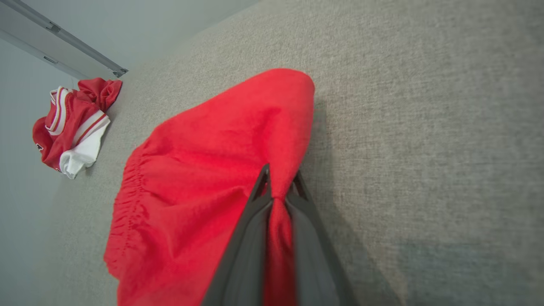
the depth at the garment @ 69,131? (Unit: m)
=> 0.295 m
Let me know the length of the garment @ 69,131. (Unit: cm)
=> 16.3 cm
